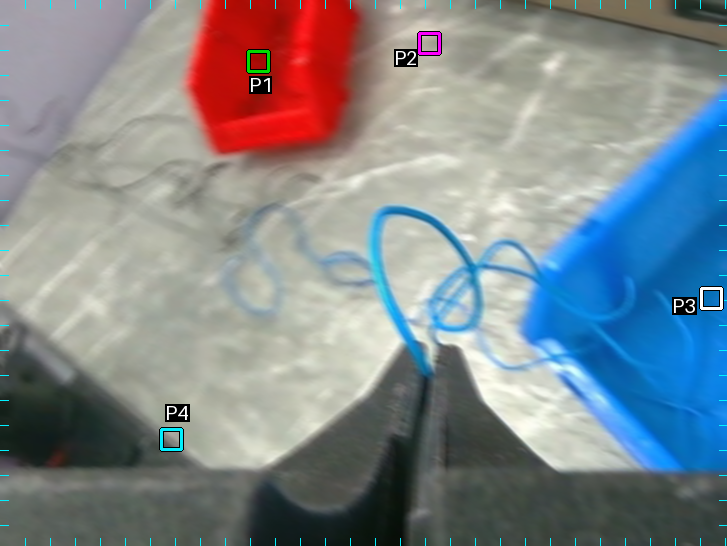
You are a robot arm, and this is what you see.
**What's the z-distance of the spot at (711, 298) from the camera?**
399 millimeters

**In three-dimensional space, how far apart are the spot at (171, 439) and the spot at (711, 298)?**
430 millimeters

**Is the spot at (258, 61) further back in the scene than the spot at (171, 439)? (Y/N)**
Y

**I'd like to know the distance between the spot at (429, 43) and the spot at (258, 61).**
180 millimeters

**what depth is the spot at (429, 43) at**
590 millimeters

